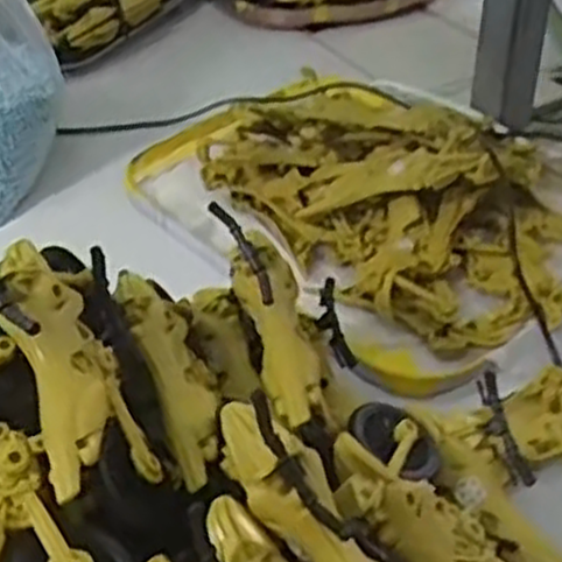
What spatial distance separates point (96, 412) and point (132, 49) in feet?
1.66

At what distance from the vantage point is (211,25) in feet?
2.55

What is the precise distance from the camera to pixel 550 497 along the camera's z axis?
0.41 m

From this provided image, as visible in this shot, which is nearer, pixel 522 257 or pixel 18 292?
pixel 18 292

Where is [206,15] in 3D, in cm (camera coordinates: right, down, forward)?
(-6.4, -22.8, 78.5)

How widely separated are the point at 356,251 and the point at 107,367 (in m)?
0.21

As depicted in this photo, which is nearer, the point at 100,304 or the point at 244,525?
the point at 244,525

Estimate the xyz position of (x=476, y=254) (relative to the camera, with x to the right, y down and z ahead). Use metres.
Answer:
(0.109, -0.015, 0.517)

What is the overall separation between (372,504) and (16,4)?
39.7 centimetres

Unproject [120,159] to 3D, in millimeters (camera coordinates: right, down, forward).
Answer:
(-105, -80, 603)

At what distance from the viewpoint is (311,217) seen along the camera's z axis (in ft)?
1.74

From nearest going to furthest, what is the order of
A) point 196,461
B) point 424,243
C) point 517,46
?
point 196,461
point 424,243
point 517,46

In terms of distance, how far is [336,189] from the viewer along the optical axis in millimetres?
526

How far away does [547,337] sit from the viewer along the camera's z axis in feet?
1.54

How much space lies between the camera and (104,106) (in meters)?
0.66

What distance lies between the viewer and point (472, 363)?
1.511 feet

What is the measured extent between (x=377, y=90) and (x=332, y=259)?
6.62 inches

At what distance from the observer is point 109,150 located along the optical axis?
612 mm

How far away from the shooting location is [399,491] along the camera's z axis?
12.81 inches

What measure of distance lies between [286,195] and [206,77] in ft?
0.63

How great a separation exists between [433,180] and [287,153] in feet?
0.33

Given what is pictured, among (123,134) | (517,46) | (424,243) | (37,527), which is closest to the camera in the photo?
(37,527)

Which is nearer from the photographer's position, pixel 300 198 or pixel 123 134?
pixel 300 198
